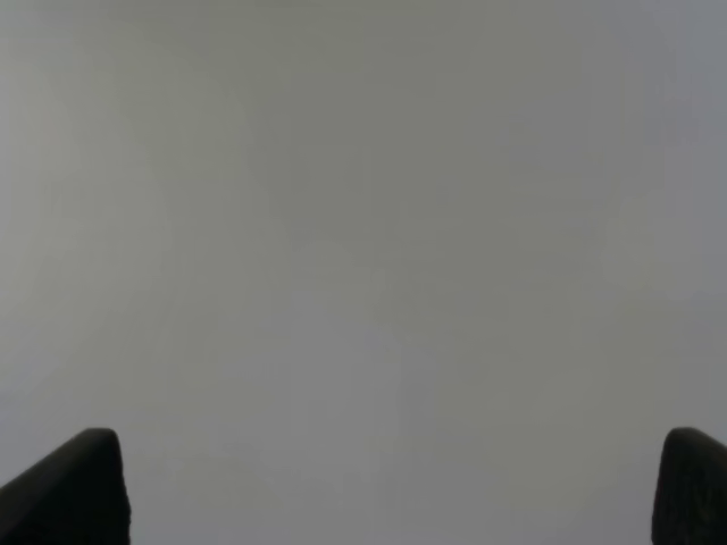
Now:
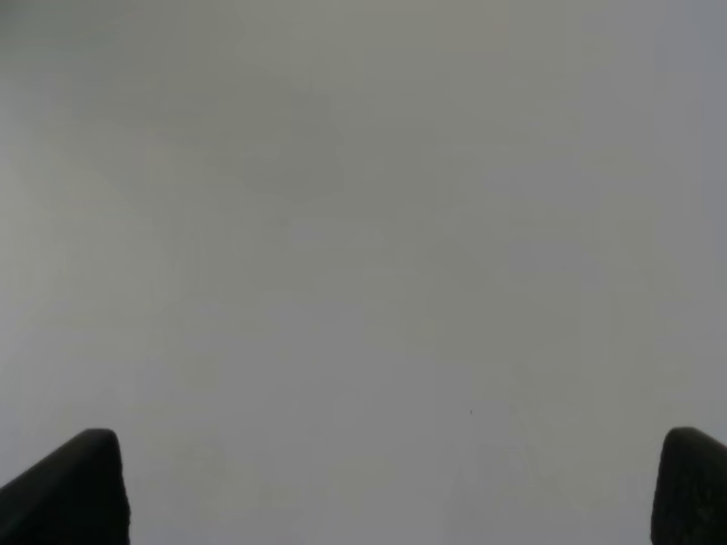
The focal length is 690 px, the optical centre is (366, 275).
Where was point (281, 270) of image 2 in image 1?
[234, 158]
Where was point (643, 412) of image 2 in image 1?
[603, 326]
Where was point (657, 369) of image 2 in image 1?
[624, 283]
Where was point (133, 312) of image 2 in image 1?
[63, 197]
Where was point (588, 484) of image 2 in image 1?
[540, 394]
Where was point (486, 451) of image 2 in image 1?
[443, 360]
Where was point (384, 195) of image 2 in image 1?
[355, 74]
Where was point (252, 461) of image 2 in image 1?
[200, 364]
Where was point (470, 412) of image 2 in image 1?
[431, 321]
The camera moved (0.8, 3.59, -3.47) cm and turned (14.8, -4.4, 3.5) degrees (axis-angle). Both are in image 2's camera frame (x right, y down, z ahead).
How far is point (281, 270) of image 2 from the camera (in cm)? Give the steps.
Match in image 1: (234, 158)
Lens distortion: small
With the camera's turn undone = (234, 158) rotated by (-14.8, 4.4, -3.5) degrees = (288, 344)
Disparity in y = 344 - 270 = 74 px
Pixels from centre = 344 - 275 = 69 px
Depth = (focal length * move down - pixels from centre * move ahead) / disparity = (690 * 3.59 - 69 * (-3.47)) / 74 = (2477.1 - (-239.43)) / 74 = 2716.53 / 74 = 36.7 cm
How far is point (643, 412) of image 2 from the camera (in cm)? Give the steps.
Match in image 1: (603, 326)
Lens distortion: small
With the camera's turn undone = (603, 326) rotated by (-14.8, 4.4, -3.5) degrees = (687, 500)
Disparity in y = 500 - 412 = 88 px
Pixels from centre = 500 - 275 = 225 px
Depth = (focal length * move down - pixels from centre * move ahead) / disparity = (690 * 3.59 - 225 * (-3.47)) / 88 = (2477.1 - (-780.75)) / 88 = 3257.85 / 88 = 37.0 cm
